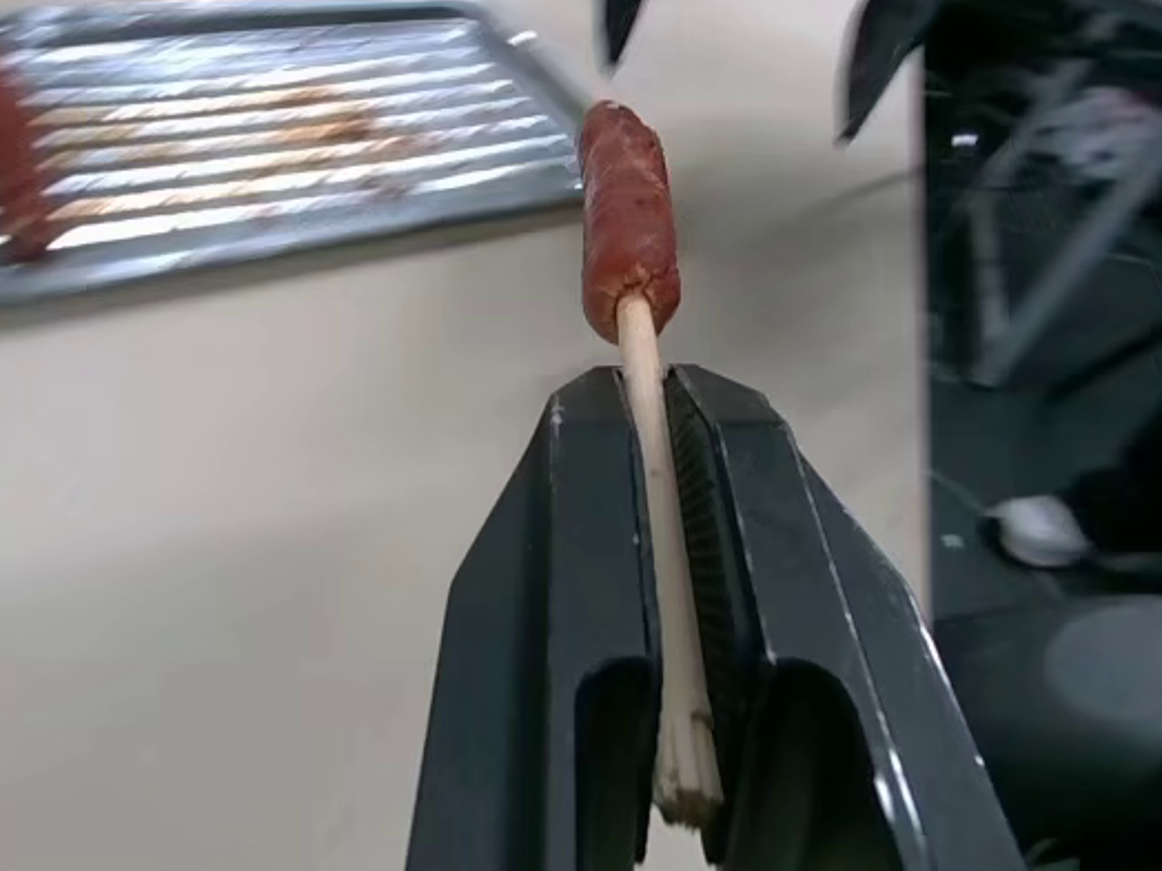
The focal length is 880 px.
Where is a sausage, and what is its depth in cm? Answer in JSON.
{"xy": [630, 233], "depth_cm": 12.5}
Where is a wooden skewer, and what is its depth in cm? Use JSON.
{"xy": [684, 781], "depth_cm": 6.3}
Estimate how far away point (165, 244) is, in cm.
22.2
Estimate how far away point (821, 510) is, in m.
0.070
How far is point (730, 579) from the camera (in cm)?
6.4
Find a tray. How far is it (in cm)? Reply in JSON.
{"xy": [216, 129], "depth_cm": 27.1}
